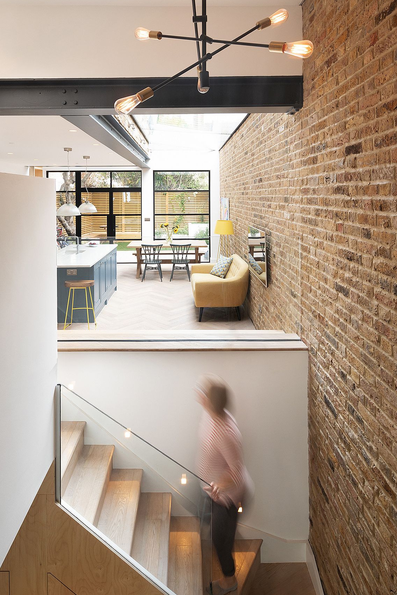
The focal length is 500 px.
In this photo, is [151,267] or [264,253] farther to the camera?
[151,267]

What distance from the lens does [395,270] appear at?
79.4 inches

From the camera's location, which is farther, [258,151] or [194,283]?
[194,283]

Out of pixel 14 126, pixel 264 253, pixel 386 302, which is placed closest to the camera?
pixel 386 302

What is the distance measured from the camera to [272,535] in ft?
12.4

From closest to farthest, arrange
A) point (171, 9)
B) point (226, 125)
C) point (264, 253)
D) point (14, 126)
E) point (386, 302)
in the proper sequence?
point (386, 302) < point (171, 9) < point (264, 253) < point (14, 126) < point (226, 125)

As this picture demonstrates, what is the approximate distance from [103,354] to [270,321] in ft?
6.39

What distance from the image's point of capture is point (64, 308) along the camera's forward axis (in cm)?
559

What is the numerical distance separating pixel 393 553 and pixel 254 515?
6.37 feet

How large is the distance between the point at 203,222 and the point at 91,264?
6.96 metres

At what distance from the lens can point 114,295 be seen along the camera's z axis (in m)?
8.06

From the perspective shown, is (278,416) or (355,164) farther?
(278,416)

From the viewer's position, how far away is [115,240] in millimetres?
13495

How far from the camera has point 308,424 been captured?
373 cm

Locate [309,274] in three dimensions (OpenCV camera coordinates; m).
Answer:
(0.76, -0.16, 3.48)

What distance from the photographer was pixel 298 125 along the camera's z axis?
373 cm

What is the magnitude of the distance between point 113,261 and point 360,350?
6.71m

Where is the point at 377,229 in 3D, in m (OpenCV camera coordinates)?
(0.77, -0.29, 2.21)

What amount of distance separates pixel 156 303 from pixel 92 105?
152 inches

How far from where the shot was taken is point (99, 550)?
9.78ft

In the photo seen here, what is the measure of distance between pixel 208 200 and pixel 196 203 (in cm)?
32

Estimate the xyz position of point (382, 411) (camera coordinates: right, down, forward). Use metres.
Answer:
(0.79, 0.50, 2.16)

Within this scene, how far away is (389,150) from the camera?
6.80ft
